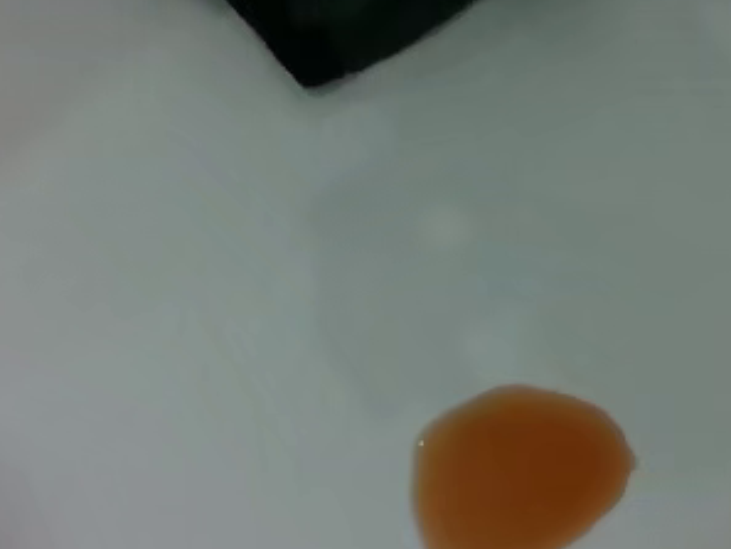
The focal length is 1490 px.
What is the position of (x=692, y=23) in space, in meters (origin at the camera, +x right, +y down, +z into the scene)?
(0.068, -0.053, 0.308)

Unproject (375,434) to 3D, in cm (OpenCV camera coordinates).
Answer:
(0.2, 2.9, 27.2)

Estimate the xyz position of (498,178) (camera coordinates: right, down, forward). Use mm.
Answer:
(26, -19, 294)

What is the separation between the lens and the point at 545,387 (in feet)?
0.900

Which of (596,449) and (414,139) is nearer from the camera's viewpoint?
(596,449)

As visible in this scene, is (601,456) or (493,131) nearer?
(601,456)

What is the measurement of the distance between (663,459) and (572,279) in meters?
0.039

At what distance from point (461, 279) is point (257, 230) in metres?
0.041

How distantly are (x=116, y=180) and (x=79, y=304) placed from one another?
0.027 m

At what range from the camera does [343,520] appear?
10.45 inches

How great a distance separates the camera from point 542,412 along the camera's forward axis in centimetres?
27.2

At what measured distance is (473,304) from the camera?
283mm

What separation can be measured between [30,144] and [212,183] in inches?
1.46

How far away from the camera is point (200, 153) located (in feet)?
0.982

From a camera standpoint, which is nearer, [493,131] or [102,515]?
[102,515]

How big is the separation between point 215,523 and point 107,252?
59 millimetres

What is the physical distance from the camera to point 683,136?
297 millimetres

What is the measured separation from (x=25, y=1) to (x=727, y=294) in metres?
0.156

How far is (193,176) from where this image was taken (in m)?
0.298

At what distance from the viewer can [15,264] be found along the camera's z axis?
29.1 cm

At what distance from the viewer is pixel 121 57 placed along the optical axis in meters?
0.310
